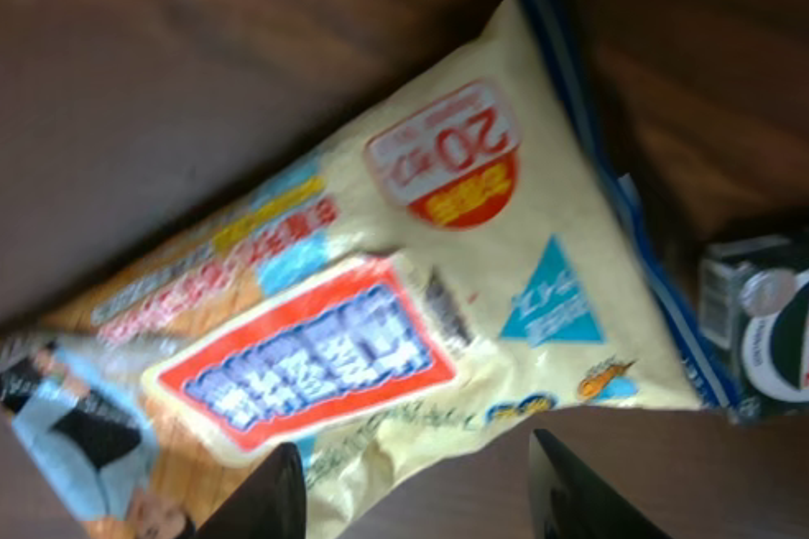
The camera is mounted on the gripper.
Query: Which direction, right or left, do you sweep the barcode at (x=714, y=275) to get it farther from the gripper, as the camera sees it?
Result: right
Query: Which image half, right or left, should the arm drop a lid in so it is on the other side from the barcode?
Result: left
